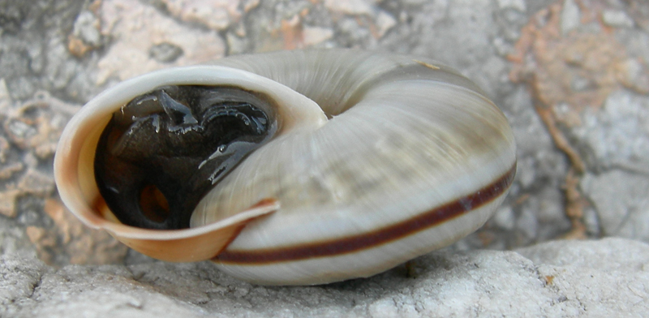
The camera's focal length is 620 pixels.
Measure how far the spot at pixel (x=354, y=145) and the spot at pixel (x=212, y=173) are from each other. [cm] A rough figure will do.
1 cm.
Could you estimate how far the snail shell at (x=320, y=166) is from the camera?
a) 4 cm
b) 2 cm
a) 4 cm
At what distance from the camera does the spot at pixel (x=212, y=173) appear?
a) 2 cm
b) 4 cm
b) 4 cm
